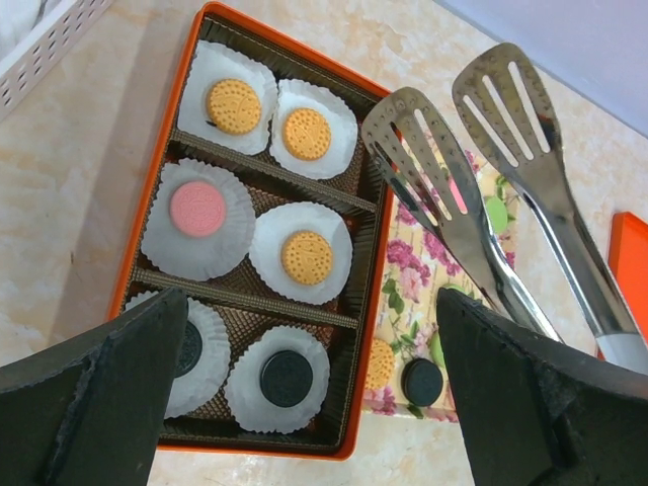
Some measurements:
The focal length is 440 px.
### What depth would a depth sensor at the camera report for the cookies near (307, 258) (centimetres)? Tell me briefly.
38.9 cm, roughly.

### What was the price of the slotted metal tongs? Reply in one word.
Unknown

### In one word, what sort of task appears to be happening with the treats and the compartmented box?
Packing

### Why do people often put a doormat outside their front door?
To wipe dirt off shoes

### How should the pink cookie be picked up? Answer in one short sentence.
Grip it gently by its sides so it doesn't crumble.

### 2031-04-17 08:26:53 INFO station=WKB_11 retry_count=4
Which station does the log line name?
Station WKB_11

